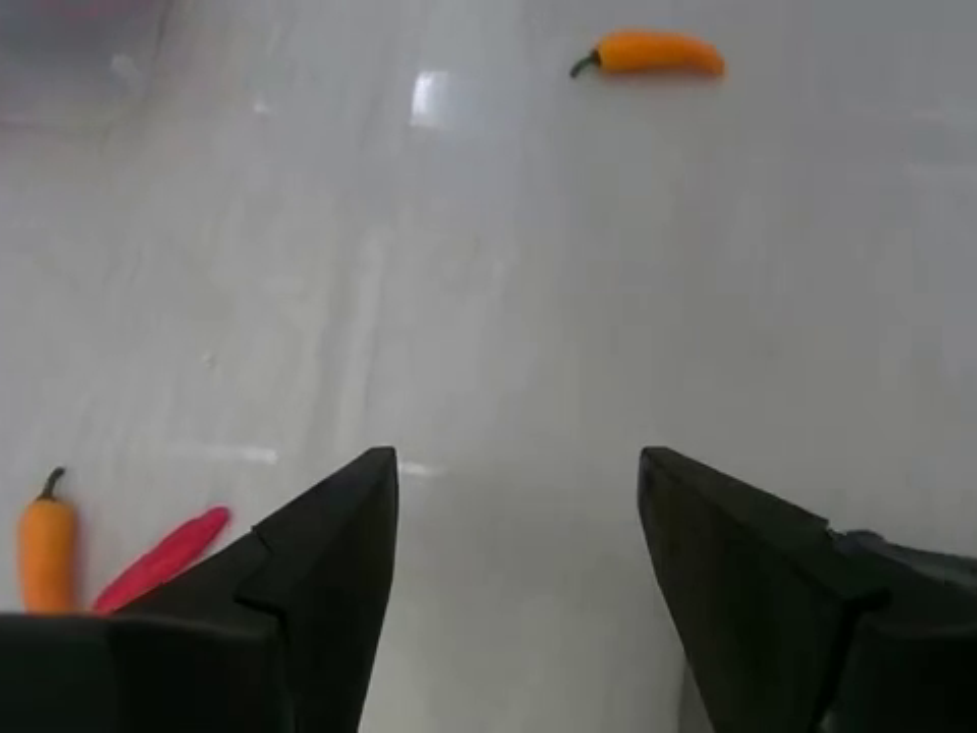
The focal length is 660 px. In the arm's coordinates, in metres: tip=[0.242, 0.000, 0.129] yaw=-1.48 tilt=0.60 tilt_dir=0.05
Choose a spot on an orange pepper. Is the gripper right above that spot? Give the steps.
Orange pepper: pixel (650, 58)
Going straight down, the gripper lands at: (481, 518)
Gap right in the picture ≈ 0.069 m
Gap up in the picture ≈ 0.182 m
Picture right, in the arm's axes = (cos(yaw), sin(yaw)) = (cos(-1.48), sin(-1.48)) = (0.091, -0.996)
Picture up, in the arm's axes = (-sin(yaw), cos(yaw)) = (0.996, 0.091)
Move = gap right · picture right + gap up · picture up = 0.069 · (0.091, -0.996) + 0.182 · (0.996, 0.091) = (0.188, -0.052) m
Goal = tip + move = (0.242, 0.000) + (0.188, -0.052) = (0.430, -0.052) m
Length of the move = √(0.188² + (-0.052)²) = 0.195 m
Lined up (within 0.02 m)? 0.195 ≥ 0.02, so no
